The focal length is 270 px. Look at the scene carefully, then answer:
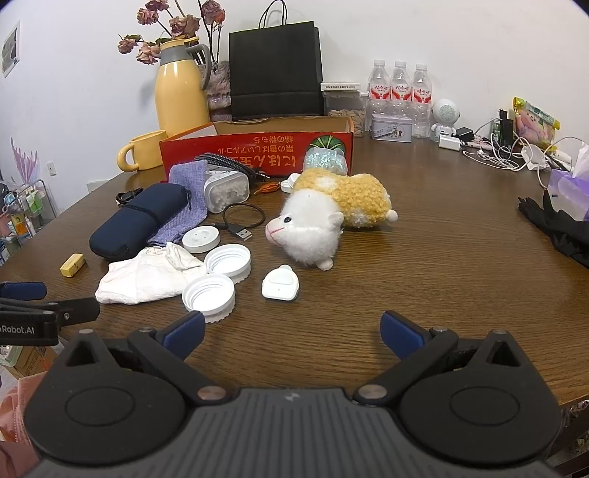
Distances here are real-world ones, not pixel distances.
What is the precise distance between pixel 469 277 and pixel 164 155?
49.5 cm

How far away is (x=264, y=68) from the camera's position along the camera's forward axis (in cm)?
63.4

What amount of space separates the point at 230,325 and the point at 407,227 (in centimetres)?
21.6

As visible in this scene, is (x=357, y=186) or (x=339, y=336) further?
(x=357, y=186)

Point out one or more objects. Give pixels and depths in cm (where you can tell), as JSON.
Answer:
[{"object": "plush sheep", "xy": [324, 217], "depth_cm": 22.6}, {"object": "black USB cable", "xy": [241, 221]}]

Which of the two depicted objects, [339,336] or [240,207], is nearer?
[339,336]

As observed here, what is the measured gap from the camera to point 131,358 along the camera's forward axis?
0.07 meters

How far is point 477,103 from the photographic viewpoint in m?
0.62

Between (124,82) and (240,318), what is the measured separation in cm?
114.0

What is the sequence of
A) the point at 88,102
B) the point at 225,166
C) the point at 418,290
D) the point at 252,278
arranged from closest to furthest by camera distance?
the point at 418,290 < the point at 252,278 < the point at 225,166 < the point at 88,102

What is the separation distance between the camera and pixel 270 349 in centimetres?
17.4

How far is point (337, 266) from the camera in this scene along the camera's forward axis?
0.24 meters

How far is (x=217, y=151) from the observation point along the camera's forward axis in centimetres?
41.8

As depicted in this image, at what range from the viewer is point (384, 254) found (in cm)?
25.2

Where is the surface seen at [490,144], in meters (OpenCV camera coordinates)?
(0.607, -0.314, 0.646)

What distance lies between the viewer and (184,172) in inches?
13.43

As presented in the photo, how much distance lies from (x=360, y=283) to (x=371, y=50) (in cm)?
74.1

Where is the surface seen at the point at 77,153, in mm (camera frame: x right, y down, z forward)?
(-1121, -479, 1039)
